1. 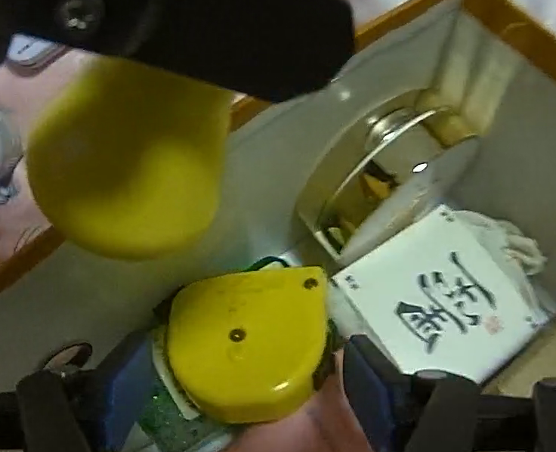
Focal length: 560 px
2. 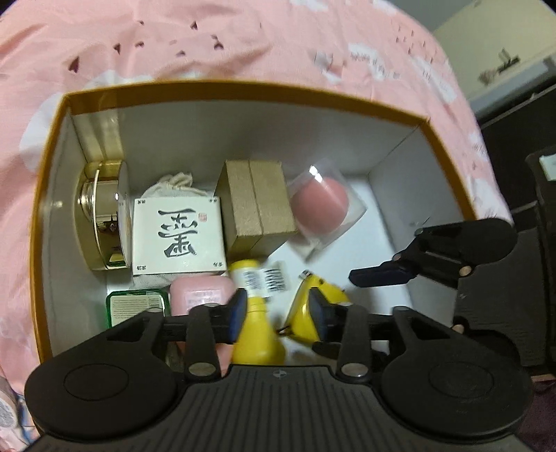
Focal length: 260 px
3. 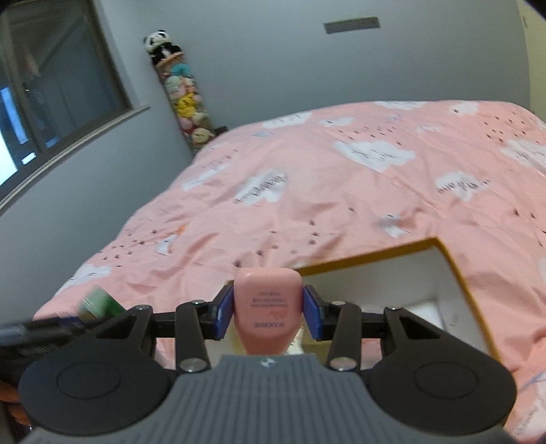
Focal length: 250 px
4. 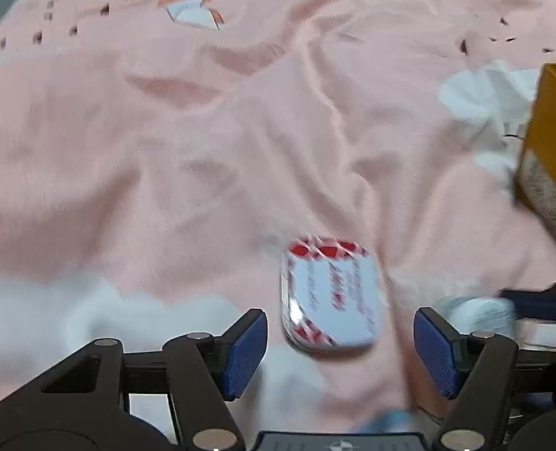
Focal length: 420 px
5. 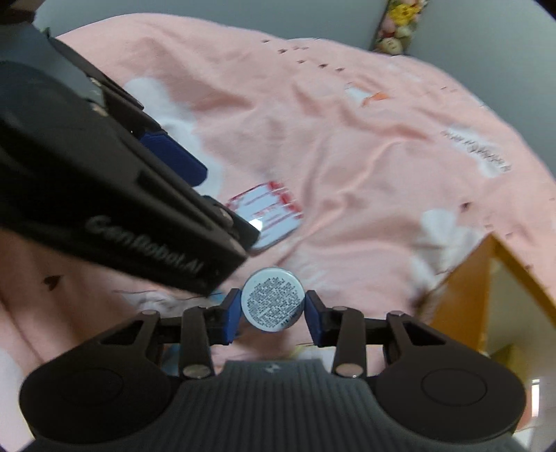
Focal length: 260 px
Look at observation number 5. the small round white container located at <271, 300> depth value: 136 millimetres
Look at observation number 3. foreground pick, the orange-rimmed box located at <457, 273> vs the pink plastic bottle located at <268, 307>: The pink plastic bottle
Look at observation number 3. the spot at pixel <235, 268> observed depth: 453 millimetres
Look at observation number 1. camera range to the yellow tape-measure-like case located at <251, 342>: 174 millimetres
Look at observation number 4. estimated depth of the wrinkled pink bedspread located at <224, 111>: 258 millimetres
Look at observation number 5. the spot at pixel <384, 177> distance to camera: 264 millimetres
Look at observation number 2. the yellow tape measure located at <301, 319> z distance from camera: 196 millimetres
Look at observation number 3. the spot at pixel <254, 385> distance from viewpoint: 48 millimetres
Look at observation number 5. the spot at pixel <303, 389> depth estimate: 48 millimetres
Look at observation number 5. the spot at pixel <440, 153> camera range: 345 millimetres
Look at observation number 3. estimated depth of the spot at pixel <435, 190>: 504 millimetres
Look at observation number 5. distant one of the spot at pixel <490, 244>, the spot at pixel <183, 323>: The spot at pixel <490, 244>
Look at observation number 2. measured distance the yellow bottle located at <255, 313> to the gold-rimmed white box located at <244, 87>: 152 millimetres
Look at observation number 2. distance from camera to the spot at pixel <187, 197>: 185 millimetres
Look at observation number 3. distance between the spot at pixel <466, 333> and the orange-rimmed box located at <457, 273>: 67 millimetres
